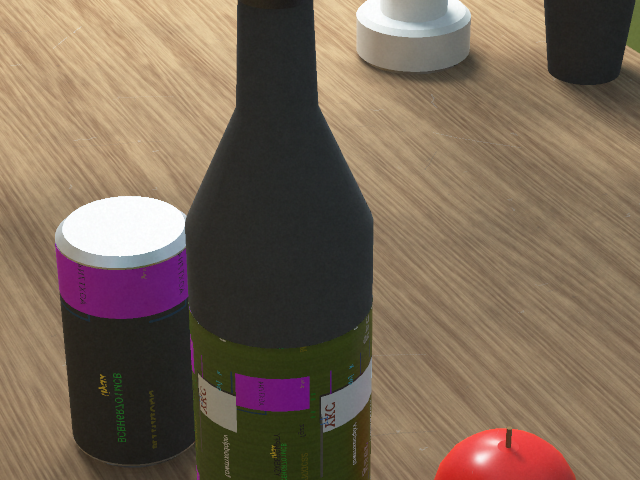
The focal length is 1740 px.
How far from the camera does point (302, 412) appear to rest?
2.301 ft

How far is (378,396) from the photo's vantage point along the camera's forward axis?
91.5 centimetres

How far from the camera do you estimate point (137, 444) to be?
85.1 cm

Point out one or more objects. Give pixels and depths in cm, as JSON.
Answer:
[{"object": "can", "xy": [127, 330], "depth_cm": 81.8}]

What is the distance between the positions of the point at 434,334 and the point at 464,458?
197 millimetres

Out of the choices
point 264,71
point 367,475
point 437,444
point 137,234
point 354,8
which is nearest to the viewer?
point 264,71

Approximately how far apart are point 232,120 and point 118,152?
0.497 m

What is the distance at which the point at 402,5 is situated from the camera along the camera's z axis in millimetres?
1255

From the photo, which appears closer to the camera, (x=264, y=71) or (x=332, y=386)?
(x=264, y=71)

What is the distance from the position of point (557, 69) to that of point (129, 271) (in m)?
0.538

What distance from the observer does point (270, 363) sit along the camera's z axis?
688 millimetres

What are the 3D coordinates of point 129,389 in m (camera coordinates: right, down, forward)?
(-0.091, 0.072, 0.835)

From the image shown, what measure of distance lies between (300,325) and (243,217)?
0.162ft

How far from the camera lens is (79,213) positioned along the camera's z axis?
837mm

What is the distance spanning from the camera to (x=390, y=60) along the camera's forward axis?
1.260 m

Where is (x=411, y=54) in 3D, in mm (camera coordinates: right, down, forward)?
(66, -134, 1253)

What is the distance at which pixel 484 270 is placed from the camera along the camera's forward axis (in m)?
1.026

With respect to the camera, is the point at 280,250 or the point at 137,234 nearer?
the point at 280,250
